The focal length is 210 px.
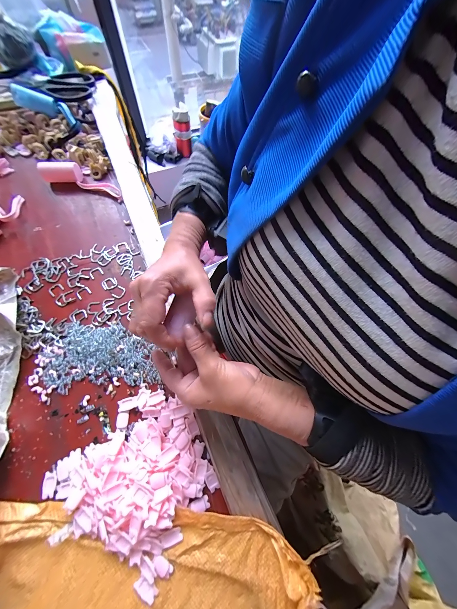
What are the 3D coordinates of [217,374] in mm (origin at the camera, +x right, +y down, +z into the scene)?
(-10, 66, 195)

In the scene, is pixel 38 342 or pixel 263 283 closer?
pixel 263 283

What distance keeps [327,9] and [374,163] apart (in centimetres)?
8.8

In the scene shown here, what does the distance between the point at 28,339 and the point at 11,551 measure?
229mm

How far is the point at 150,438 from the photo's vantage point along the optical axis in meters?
0.255

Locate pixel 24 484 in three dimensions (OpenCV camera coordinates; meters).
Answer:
(-0.236, 0.209, 0.242)

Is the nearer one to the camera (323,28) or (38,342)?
(323,28)

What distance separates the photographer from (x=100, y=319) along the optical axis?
12.47 inches

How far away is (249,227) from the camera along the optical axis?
17.0cm

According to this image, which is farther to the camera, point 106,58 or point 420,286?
point 106,58

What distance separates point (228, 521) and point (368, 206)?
31.6 cm

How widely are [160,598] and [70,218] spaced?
528 millimetres

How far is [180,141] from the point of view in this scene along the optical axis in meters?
1.028

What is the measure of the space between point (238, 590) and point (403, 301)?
1.087ft

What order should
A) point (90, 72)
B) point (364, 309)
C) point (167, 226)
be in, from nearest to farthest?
point (364, 309) < point (90, 72) < point (167, 226)

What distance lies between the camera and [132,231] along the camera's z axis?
0.375 metres

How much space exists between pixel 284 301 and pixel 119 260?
1.008 ft

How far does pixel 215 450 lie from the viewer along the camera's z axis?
9.91 inches

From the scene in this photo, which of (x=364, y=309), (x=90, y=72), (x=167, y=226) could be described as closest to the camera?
(x=364, y=309)

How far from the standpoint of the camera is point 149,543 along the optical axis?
221 mm

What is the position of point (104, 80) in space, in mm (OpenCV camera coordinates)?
(-275, -498, 464)

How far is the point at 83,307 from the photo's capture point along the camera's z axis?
0.322 m

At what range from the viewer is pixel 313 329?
158 mm
